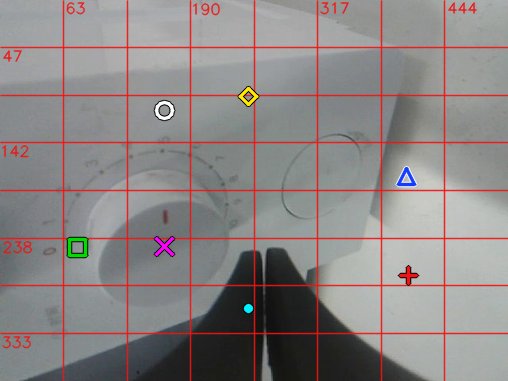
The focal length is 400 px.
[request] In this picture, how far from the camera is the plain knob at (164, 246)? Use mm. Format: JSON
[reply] {"estimate_mm": 104}
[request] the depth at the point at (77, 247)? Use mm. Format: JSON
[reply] {"estimate_mm": 109}
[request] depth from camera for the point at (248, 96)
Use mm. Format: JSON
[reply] {"estimate_mm": 113}
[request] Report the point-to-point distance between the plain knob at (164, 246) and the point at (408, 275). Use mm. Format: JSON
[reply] {"estimate_mm": 110}
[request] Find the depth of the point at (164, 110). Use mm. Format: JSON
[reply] {"estimate_mm": 102}
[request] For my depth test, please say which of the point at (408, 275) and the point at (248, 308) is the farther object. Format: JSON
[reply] {"estimate": "point at (408, 275)"}
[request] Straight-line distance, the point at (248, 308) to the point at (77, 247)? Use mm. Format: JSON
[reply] {"estimate_mm": 53}
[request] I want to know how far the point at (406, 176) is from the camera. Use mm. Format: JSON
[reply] {"estimate_mm": 162}
